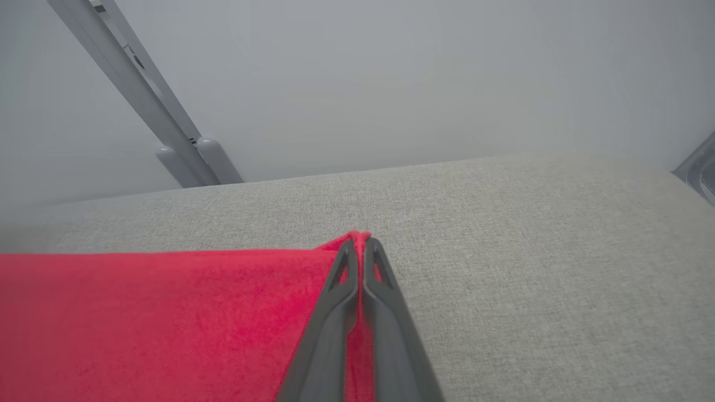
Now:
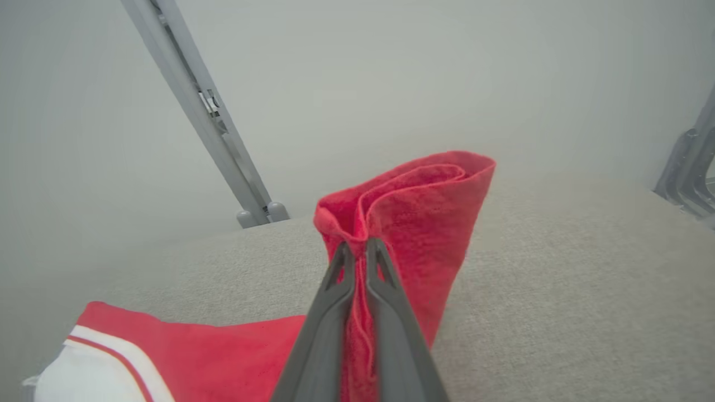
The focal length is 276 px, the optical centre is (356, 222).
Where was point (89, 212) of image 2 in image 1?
out of view
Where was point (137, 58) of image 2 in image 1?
out of view
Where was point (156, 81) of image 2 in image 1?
out of view
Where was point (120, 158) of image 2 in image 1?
out of view
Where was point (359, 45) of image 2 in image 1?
out of view
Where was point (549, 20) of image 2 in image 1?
out of view
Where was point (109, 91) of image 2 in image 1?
out of view
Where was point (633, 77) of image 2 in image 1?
out of view
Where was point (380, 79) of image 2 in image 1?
out of view
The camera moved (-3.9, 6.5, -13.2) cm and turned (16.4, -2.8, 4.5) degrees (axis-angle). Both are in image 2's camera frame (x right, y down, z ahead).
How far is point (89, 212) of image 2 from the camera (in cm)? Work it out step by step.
Same point in image 1: out of view, so can't triangulate
Estimated depth ≈ 63.0 cm
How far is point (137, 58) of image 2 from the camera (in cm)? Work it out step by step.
Same point in image 1: out of view, so can't triangulate
Estimated depth ≈ 45.6 cm
